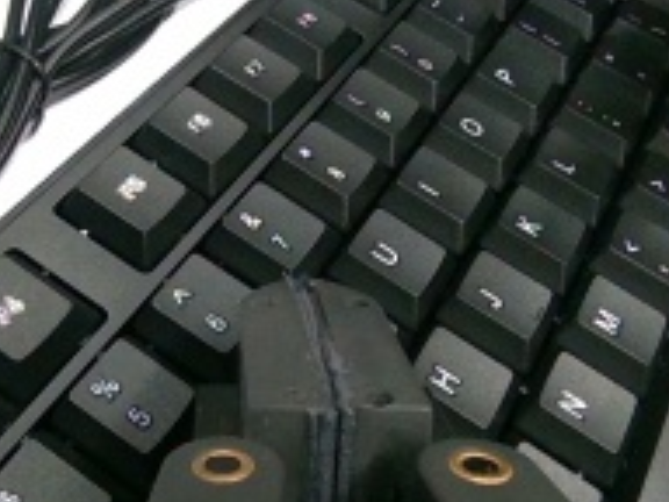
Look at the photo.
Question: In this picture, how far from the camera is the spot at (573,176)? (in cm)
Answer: 15 cm

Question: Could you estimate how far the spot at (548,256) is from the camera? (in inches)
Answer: 6 in

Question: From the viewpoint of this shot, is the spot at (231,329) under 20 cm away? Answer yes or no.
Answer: yes

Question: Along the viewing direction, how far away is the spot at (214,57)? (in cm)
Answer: 15 cm

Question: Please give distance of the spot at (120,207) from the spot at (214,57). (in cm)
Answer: 4 cm

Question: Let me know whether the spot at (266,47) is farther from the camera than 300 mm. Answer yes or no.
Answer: no

